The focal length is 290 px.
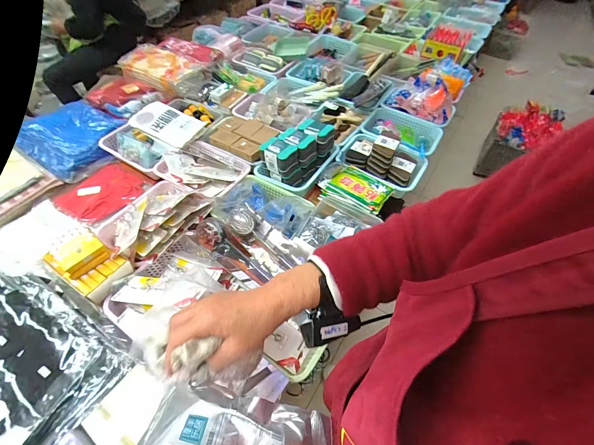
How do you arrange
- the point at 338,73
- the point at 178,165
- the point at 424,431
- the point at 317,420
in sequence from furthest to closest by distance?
the point at 338,73 → the point at 178,165 → the point at 317,420 → the point at 424,431

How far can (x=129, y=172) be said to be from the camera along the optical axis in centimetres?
118.1

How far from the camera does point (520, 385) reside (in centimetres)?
15.6

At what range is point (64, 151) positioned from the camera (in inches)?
46.11

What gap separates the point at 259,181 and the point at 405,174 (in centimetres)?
53.2

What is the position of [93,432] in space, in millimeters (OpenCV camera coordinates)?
(-400, 413, 577)

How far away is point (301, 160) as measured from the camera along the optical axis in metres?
1.030

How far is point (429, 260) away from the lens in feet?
0.971

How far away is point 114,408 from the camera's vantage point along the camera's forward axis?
603 millimetres

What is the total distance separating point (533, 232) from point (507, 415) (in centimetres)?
10.9

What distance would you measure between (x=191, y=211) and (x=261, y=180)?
27.4cm

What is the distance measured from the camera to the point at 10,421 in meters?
0.563

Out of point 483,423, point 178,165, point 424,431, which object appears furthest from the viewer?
point 178,165

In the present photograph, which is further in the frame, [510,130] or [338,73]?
[510,130]

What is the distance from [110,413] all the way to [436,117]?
4.735ft

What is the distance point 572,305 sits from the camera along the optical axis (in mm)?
146

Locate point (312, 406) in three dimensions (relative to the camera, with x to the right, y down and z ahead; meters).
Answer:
(0.043, 0.506, 0.804)

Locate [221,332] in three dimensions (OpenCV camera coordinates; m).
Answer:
(-0.078, 0.114, 0.305)

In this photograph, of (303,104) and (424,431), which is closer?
(424,431)

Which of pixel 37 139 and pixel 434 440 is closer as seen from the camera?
pixel 434 440

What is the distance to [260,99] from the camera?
4.585ft

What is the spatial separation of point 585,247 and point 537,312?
0.139 ft

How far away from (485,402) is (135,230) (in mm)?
869
